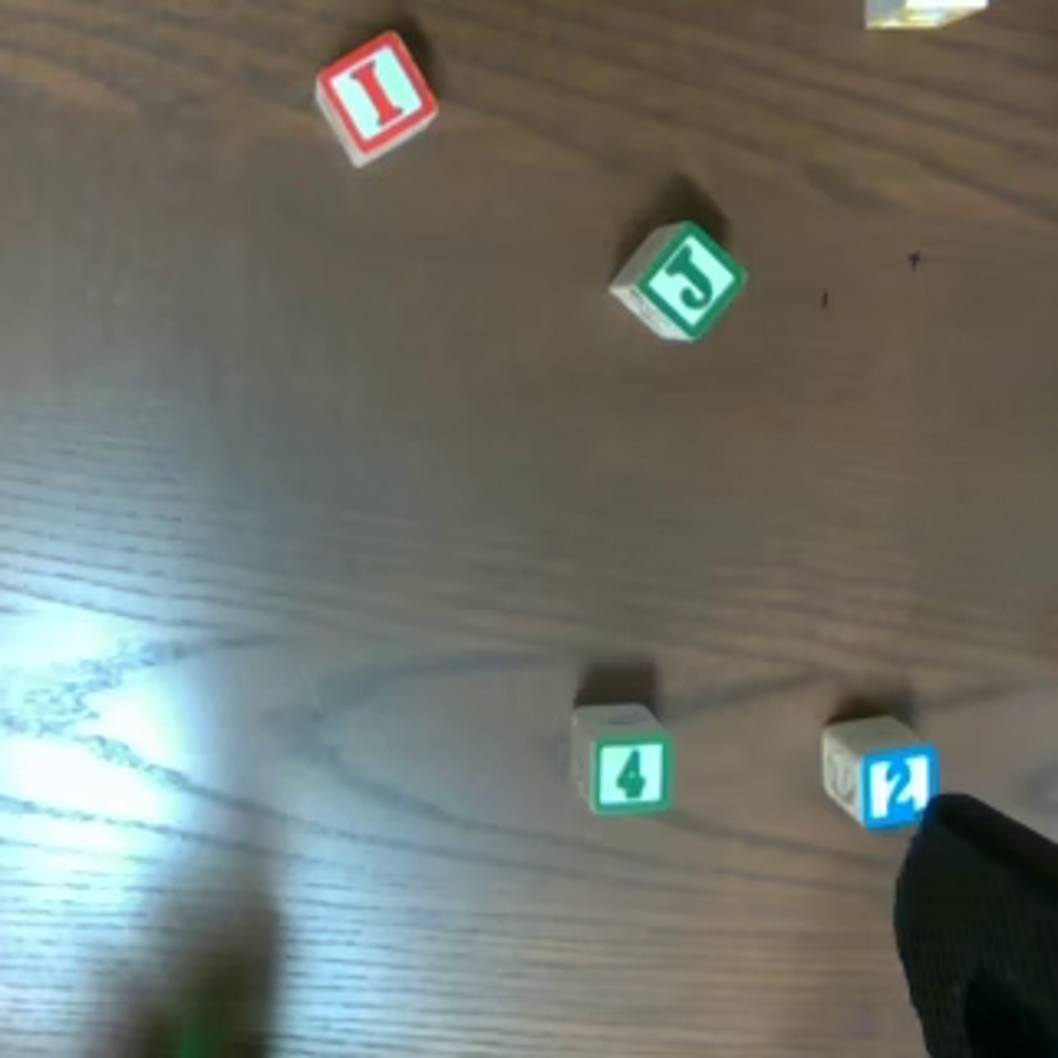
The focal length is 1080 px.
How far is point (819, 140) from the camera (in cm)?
39.2
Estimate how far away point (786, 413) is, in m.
0.406
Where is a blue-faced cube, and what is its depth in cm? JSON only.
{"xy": [878, 759], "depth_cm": 39.9}
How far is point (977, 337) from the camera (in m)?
0.409
